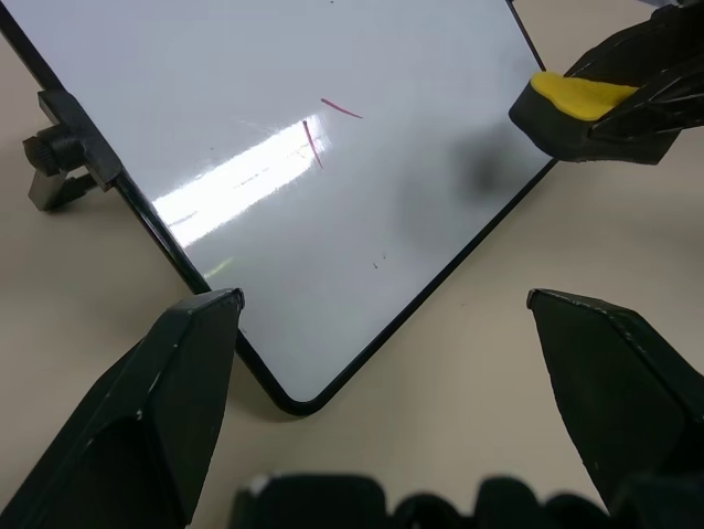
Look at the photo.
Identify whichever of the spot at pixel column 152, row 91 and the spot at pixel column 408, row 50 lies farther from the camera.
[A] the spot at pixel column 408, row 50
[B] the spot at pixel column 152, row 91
A
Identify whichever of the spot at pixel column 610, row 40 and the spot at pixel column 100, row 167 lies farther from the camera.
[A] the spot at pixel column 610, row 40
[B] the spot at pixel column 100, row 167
A
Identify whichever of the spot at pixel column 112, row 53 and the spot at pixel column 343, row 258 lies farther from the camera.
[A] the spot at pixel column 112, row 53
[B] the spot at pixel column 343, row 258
B
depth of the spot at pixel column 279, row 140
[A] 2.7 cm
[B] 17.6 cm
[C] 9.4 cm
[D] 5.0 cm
B
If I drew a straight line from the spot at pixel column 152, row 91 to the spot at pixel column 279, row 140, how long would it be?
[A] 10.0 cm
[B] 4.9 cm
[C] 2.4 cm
B
